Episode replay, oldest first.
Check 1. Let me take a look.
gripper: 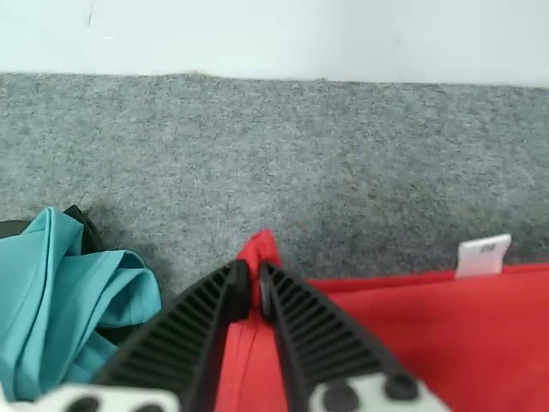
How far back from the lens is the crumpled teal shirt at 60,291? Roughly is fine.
approximately 20 centimetres

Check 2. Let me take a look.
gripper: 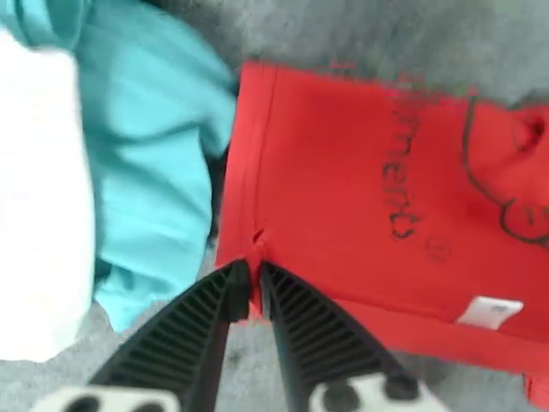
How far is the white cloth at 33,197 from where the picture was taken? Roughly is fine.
approximately 14 centimetres

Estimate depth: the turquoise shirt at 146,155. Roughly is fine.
approximately 16 centimetres

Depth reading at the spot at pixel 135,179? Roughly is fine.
approximately 16 centimetres

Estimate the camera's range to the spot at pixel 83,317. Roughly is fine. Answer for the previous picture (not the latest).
approximately 19 centimetres

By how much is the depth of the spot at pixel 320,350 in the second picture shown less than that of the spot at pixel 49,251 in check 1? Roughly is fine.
11 centimetres

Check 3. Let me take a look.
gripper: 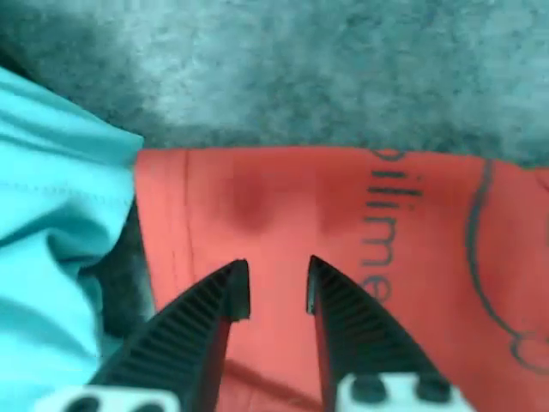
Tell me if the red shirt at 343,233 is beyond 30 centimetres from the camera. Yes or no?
no

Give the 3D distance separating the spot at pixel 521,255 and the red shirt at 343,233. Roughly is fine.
approximately 6 centimetres

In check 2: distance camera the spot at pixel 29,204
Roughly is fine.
approximately 14 centimetres

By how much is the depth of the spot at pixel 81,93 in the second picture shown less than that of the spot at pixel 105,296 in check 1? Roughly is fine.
6 centimetres

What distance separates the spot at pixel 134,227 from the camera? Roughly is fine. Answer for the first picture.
approximately 27 centimetres

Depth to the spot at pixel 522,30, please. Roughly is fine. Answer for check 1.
approximately 27 centimetres

